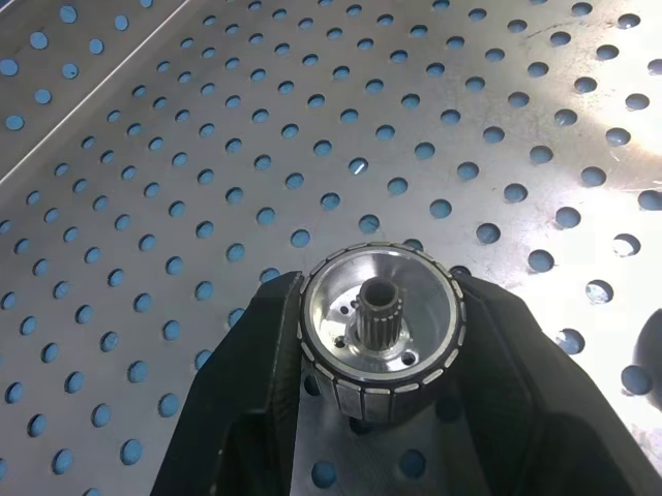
Checking the spot at pixel [266, 302] against the spot at pixel [386, 76], the farther from the camera turns out to be the spot at pixel [386, 76].
Between the spot at pixel [92, 149] and the metal roller at pixel [380, 330], the nearer to the camera turns out to be the metal roller at pixel [380, 330].
From the viewpoint of this photo, the spot at pixel [617, 276] is eleven centimetres away.
The image puts the spot at pixel [532, 66] at a depth of fourteen centimetres.
From the lens, the spot at pixel [231, 92] is about sixteen centimetres away.
The spot at pixel [35, 27] lies at roughly seventeen centimetres from the camera.
The distance of the spot at pixel [386, 76] from the metal roller at pixel [380, 330] is about ten centimetres.
distance from the spot at pixel [266, 302] to the spot at pixel [231, 92] is roughly eleven centimetres
